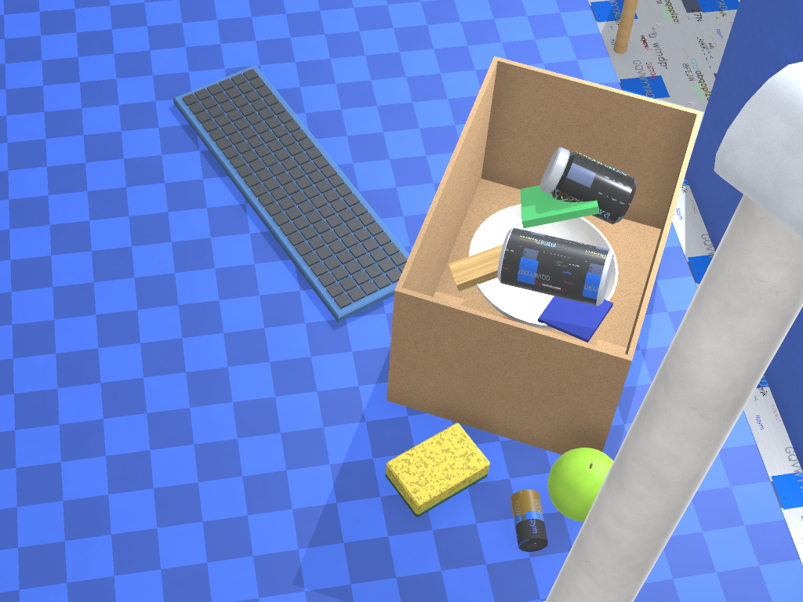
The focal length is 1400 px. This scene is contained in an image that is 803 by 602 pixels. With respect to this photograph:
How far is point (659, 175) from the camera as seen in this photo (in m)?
1.769

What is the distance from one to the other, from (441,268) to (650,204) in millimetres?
291

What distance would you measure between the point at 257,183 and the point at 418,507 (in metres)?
0.518

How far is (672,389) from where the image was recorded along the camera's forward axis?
102.7cm

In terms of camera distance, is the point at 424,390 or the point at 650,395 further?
the point at 424,390

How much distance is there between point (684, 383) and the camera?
39.92 inches

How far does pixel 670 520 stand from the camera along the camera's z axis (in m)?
1.125

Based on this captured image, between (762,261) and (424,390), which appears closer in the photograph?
(762,261)

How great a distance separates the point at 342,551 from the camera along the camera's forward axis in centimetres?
155.3

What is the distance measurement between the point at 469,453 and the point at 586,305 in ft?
0.753

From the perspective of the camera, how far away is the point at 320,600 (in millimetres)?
1517

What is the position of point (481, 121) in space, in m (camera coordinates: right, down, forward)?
(0.098, -0.220, 1.722)

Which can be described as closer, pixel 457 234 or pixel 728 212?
pixel 457 234

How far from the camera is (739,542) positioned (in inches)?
62.33

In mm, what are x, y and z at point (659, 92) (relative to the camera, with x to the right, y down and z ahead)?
(535, -433, 2918)

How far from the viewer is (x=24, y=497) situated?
157.4 centimetres

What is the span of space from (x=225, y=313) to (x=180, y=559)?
13.10 inches
